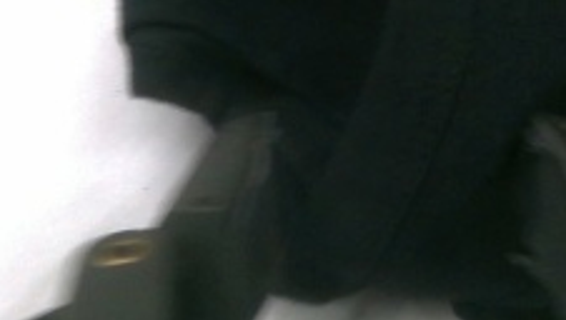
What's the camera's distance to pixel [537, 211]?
90 millimetres

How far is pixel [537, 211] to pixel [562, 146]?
12 millimetres

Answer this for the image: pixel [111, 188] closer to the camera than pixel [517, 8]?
nope

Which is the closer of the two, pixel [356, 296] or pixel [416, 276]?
pixel [416, 276]

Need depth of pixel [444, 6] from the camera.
101 millimetres

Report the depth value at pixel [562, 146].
85 millimetres

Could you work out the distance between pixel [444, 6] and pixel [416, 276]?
54 millimetres

